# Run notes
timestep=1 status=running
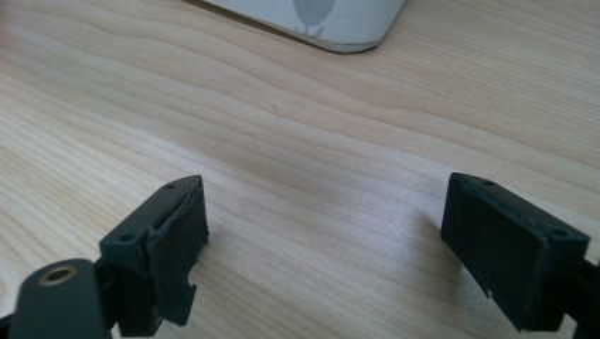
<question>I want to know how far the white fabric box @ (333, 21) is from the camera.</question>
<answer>It's roughly 0.129 metres from the lens.</answer>
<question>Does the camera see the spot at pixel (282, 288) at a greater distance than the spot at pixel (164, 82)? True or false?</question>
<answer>False.</answer>
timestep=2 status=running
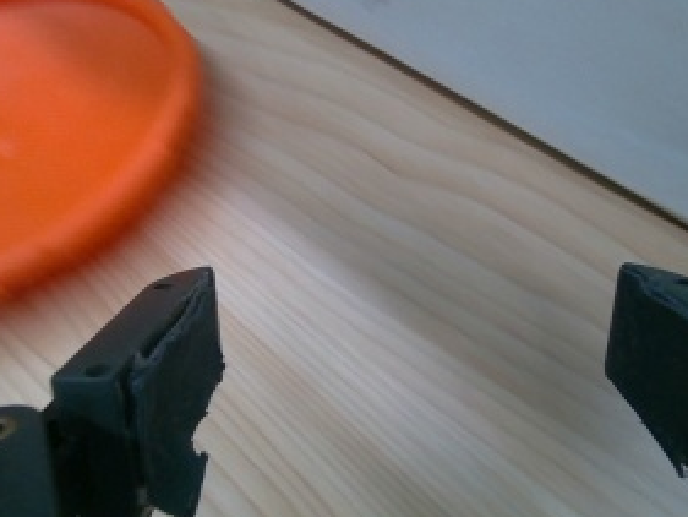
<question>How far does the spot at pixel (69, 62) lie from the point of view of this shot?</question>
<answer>The spot at pixel (69, 62) sits about 0.211 metres away.</answer>
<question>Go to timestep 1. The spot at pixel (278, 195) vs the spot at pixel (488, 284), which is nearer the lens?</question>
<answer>The spot at pixel (488, 284) is nearer the lens.</answer>
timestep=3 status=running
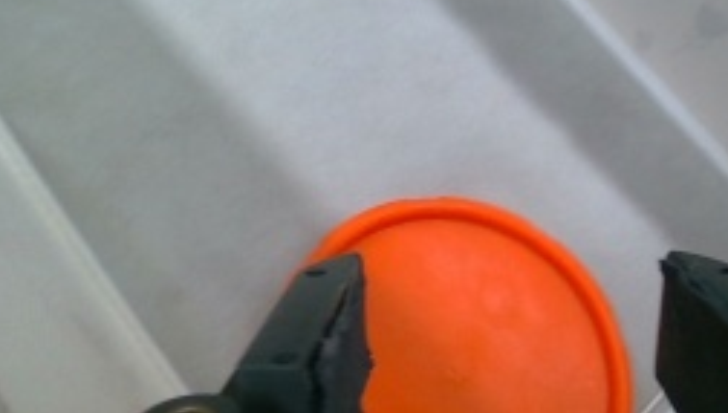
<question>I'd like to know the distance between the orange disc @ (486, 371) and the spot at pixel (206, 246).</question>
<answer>approx 0.132 metres</answer>
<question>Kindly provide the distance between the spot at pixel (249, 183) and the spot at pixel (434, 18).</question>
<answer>About 0.126 metres.</answer>
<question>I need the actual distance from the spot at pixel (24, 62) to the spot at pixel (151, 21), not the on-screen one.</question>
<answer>0.058 metres</answer>
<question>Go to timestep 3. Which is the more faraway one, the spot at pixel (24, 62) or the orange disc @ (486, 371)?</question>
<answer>It would be the spot at pixel (24, 62).</answer>
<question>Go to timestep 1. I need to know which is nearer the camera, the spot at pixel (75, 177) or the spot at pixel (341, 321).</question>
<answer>The spot at pixel (341, 321), I think.</answer>
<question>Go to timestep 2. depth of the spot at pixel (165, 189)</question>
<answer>That's 0.180 metres.</answer>
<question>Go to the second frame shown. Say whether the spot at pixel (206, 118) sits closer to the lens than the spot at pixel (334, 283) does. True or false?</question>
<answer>False.</answer>
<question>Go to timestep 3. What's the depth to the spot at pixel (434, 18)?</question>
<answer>About 0.327 metres from the camera.</answer>
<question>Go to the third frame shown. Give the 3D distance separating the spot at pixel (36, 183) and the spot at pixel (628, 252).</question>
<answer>Roughly 0.267 metres.</answer>
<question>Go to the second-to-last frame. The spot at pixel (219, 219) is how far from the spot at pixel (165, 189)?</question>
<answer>I get 0.024 metres.</answer>
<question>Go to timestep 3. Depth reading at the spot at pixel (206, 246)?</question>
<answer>It's about 0.285 metres away.</answer>
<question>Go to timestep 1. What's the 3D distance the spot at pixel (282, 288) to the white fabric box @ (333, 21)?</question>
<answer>I'd say 0.107 metres.</answer>
